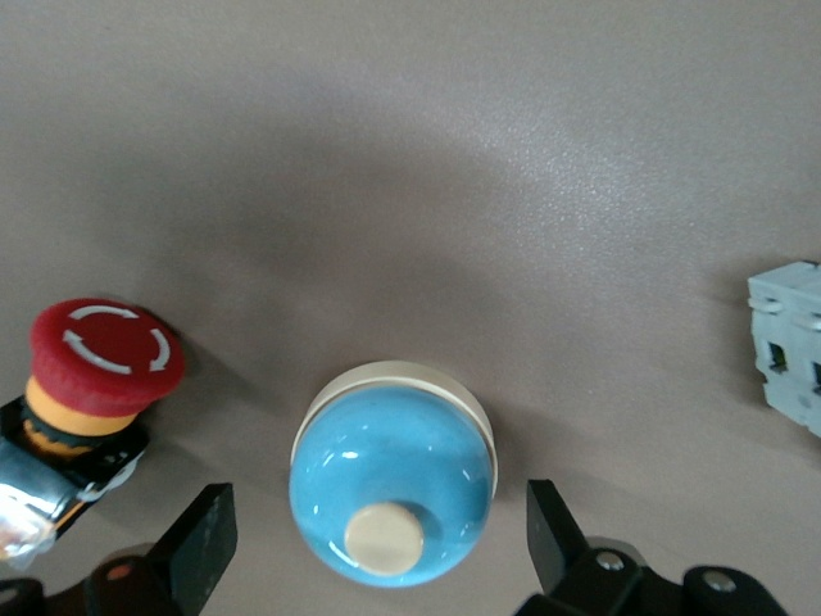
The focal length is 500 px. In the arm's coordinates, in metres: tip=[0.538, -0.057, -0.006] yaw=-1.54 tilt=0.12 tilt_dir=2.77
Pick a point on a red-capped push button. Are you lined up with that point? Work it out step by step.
Red-capped push button: at (107, 359)
Where the gripper would land: (380, 490)
Gap right in the image: about -0.066 m
Gap up in the image: about 0.055 m
Image right, in the arm's axes = (cos(yaw), sin(yaw)) = (cos(-1.54), sin(-1.54)) = (0.031, -1.000)
Image up, in the arm's axes = (-sin(yaw), cos(yaw)) = (1.000, 0.031)
Move = gap right * image right + gap up * image up = -0.066 * (0.031, -1.000) + 0.055 * (1.000, 0.031) = (0.053, 0.068) m
Target = tip + move = (0.538, -0.057) + (0.053, 0.068) = (0.591, 0.011) m
Length of the move = sqrt(0.053^2 + 0.068^2) = 0.086 m
Lined up (within 0.02 m)? 0.086 >= 0.02, so no
